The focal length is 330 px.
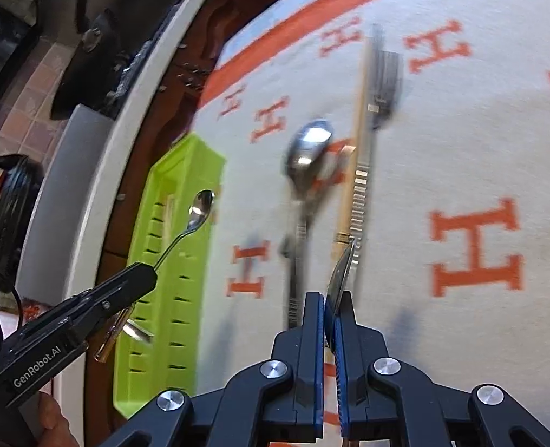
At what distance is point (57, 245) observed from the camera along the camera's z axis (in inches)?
18.32

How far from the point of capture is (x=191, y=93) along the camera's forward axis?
0.660 metres

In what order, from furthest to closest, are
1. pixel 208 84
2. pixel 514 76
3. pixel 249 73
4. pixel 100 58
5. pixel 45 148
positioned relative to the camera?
pixel 45 148 → pixel 100 58 → pixel 208 84 → pixel 249 73 → pixel 514 76

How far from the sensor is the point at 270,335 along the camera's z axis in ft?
0.731

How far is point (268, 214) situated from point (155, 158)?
1.316 ft

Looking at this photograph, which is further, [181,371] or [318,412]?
[181,371]

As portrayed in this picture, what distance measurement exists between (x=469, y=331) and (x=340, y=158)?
14.5 centimetres

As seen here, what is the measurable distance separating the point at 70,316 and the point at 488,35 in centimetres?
30.8

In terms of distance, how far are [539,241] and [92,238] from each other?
53.2cm

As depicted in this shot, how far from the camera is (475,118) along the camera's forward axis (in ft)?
0.509

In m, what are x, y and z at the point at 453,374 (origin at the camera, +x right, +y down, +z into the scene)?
(0.080, 0.071, 0.125)

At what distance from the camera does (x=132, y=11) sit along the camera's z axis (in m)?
0.796

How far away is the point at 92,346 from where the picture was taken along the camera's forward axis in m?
0.436

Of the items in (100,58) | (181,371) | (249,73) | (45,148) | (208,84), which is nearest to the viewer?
(181,371)

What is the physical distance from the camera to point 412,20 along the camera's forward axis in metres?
0.217

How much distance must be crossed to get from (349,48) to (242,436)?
296mm

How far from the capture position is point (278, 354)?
0.089 meters

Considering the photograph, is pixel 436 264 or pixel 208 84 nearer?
pixel 436 264

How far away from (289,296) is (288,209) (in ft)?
0.229

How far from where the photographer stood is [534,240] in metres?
0.115

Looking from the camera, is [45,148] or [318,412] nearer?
[318,412]

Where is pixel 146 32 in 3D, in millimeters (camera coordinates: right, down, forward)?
(-431, -594, 873)

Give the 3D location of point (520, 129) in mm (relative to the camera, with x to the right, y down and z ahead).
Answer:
(126, -50, 133)
